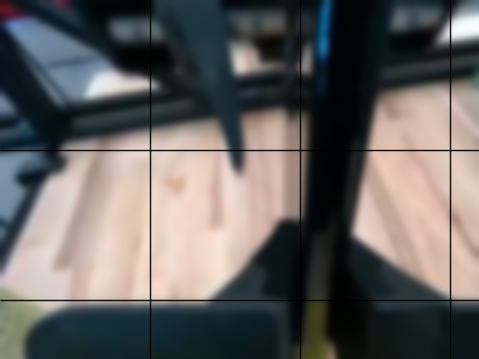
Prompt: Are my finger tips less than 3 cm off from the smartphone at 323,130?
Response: no

